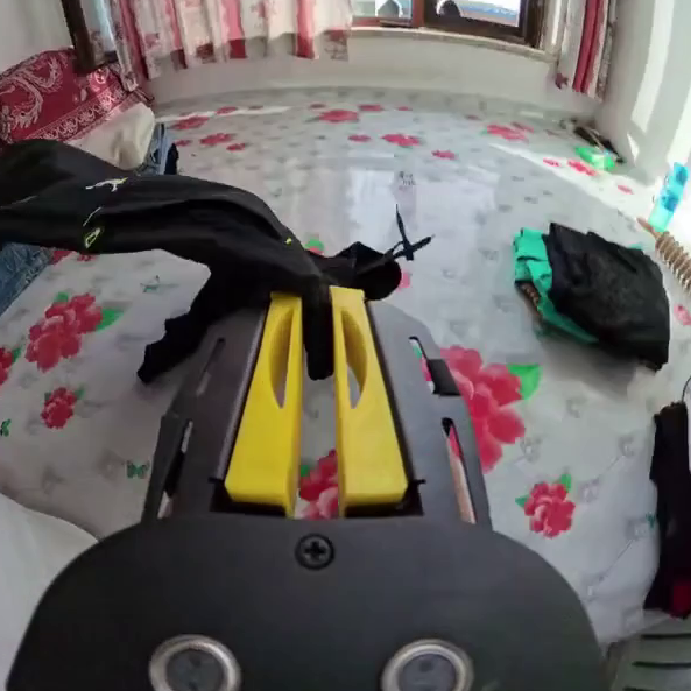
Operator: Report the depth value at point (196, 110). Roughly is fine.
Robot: Approx. 50 inches.
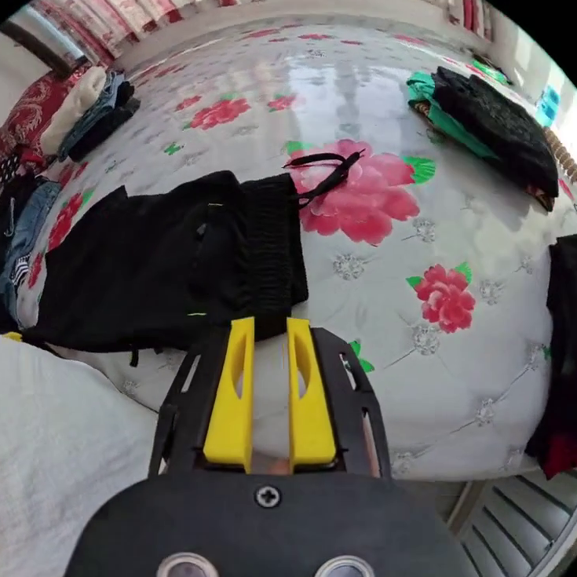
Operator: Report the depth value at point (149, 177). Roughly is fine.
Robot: Approx. 14 inches.
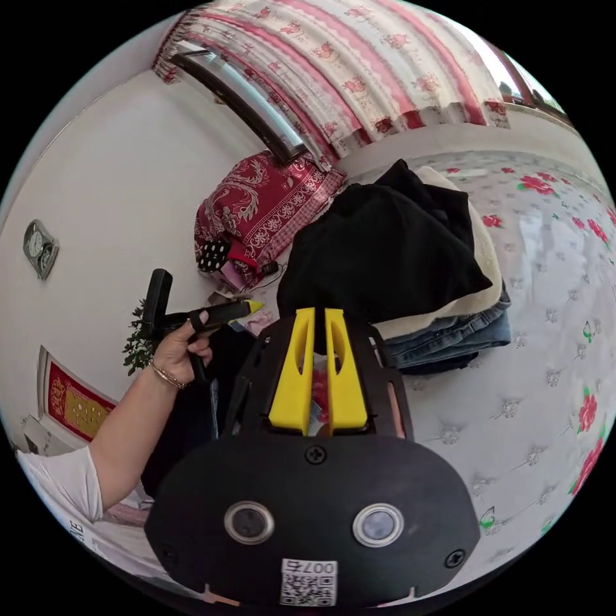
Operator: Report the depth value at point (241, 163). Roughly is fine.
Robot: Approx. 33 inches.
